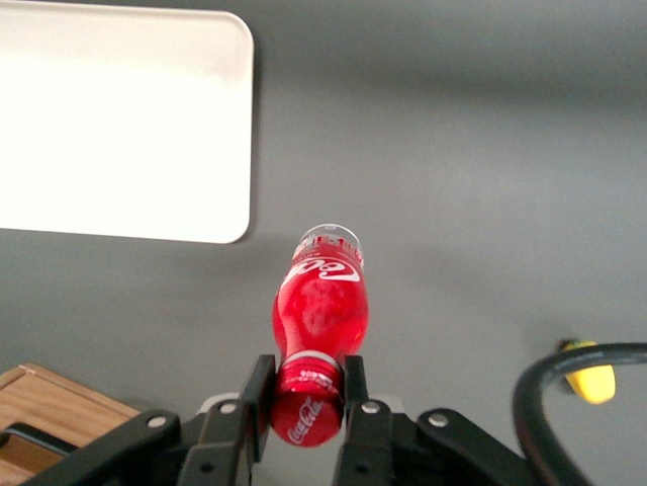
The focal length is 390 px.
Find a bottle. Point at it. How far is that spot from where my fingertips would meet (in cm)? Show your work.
Where the fingertips would meet: at (303, 377), depth: about 15.5 cm
Bottle: at (319, 309), depth: about 18.1 cm
Forward = object depth - fingertip depth = 18.1 - 15.5 = 2.6 cm
Right of the fingertips: about 0.6 cm
Down from the fingertips: about -2.3 cm
Distance = sqrt(forward^2 + right^2 + down^2) = sqrt(2.6^2 + 0.6^2 + (-2.3)^2) = 3.5 cm
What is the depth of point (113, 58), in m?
0.47
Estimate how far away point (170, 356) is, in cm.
53.7
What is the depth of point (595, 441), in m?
0.54
